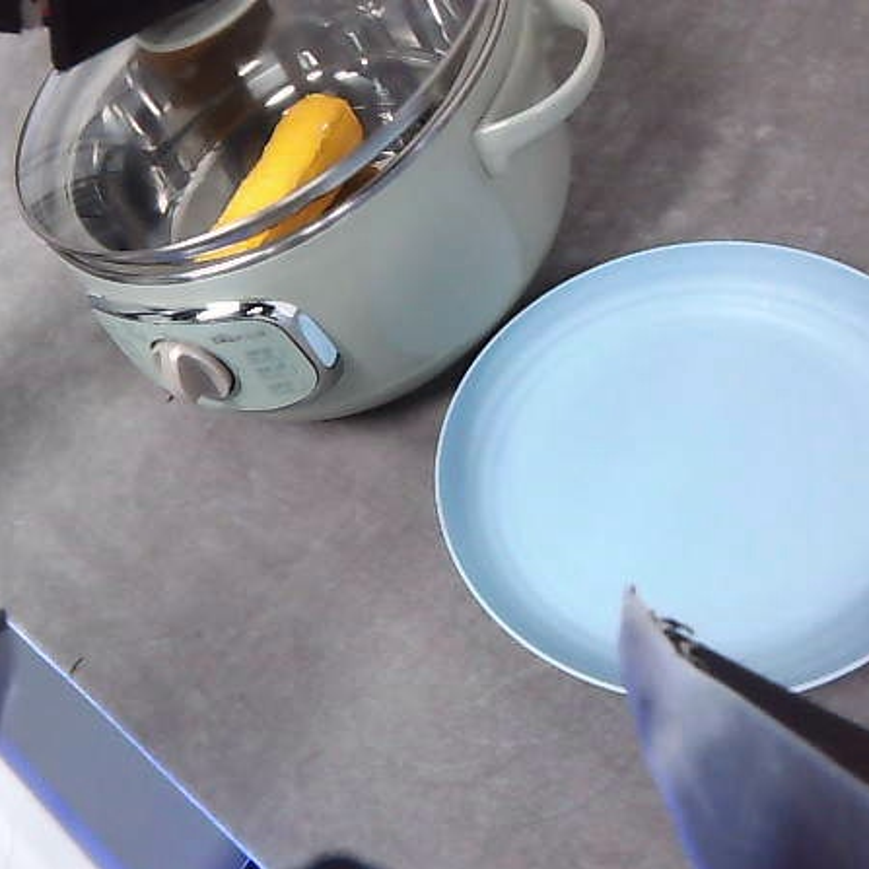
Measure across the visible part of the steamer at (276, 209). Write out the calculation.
True size ~ 25.0 cm
Edge pixels: (20, 209), (562, 209)
Size in the image = 562 - 20 = 542 px
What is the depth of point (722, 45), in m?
0.457
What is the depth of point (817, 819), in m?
0.090
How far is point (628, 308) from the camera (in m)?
0.398
